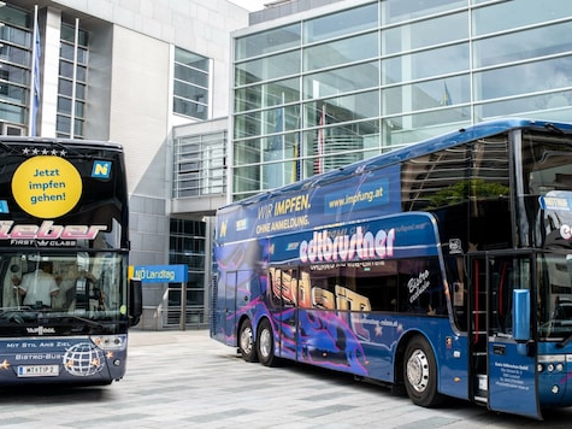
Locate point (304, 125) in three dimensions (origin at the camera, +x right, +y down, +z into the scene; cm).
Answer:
(68, -332, 2674)

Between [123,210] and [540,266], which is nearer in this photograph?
[540,266]

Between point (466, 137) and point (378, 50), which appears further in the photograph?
point (378, 50)

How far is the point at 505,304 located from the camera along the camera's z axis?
27.7 ft

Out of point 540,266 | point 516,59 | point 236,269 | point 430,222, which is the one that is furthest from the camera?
point 516,59

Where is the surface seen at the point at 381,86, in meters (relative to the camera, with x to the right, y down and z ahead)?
(3.34, -4.50, 24.93)

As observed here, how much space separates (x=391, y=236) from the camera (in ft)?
35.8

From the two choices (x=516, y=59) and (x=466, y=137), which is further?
(x=516, y=59)

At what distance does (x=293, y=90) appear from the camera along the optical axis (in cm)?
2744

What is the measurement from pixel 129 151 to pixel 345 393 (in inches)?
915

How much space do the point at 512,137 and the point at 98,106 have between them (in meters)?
27.1

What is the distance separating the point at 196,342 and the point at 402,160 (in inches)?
607

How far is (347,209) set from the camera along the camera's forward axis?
489 inches

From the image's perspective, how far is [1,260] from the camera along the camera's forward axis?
1030cm

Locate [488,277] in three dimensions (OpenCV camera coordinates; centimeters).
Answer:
(248, 77, 866)

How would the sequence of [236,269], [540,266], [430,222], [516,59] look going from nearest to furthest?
[540,266]
[430,222]
[236,269]
[516,59]

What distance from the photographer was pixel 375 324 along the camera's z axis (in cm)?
1135

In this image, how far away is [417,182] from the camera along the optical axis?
412 inches

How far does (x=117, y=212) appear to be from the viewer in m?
10.9

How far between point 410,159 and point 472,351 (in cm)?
310

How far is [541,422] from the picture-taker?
9086 millimetres

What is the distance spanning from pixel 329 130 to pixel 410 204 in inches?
621

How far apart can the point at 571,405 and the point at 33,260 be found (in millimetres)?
7499
